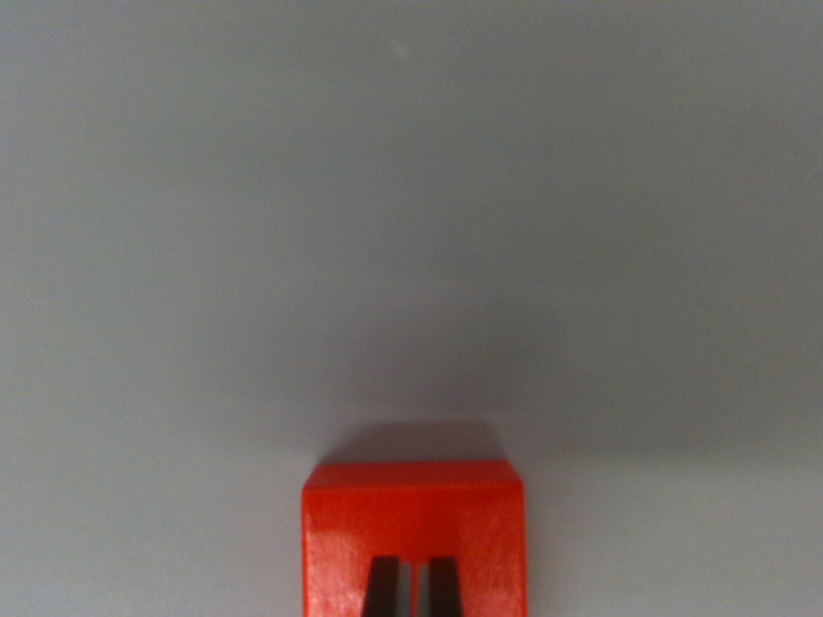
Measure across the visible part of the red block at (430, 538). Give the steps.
True size ≈ 4.3 cm
Opposite edges: (302, 538), (524, 538)
Apparent size = 524 - 302 = 222 px
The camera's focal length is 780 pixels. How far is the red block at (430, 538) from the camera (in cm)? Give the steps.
Depth = focal length * true size / apparent size = 780 * 4.3 / 222 = 15.1 cm
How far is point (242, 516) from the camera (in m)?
0.17
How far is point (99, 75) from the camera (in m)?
0.17
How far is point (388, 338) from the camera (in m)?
0.17
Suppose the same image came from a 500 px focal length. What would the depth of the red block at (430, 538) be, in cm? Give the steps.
Depth = focal length * true size / apparent size = 500 * 4.3 / 222 = 9.7 cm
